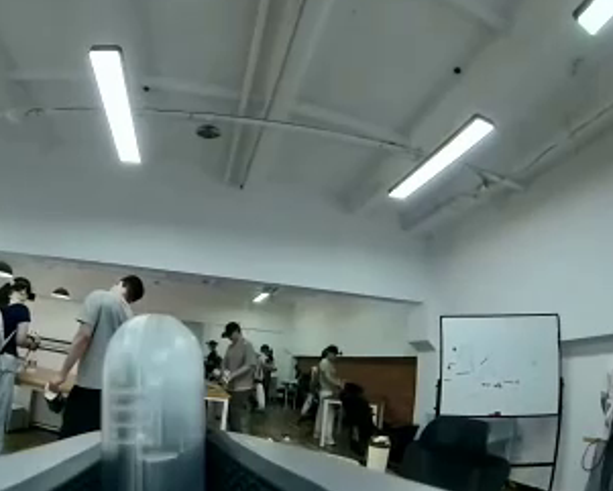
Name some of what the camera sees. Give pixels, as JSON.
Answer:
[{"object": "calculator", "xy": [149, 445]}]

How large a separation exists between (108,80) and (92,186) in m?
2.165

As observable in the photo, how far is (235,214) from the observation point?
12.271 ft

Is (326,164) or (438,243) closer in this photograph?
(326,164)

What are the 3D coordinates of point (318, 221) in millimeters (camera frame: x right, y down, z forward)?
(158, -310, 4135)

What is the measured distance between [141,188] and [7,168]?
6.546 ft

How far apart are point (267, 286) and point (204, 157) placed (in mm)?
1733

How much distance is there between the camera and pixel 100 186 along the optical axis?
3.201 m

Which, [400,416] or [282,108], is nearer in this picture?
[282,108]

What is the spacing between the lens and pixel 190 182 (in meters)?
3.654

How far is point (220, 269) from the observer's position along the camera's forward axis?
3462 millimetres

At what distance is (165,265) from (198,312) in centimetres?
252.5

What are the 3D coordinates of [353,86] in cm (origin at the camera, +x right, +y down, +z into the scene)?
(46.1, -134.3, 269.7)

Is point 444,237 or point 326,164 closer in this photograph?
point 326,164

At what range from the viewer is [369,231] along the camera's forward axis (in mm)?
4375

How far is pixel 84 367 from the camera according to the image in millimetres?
1308

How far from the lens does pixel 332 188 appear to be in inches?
165.84

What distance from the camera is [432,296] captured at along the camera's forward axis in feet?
14.300
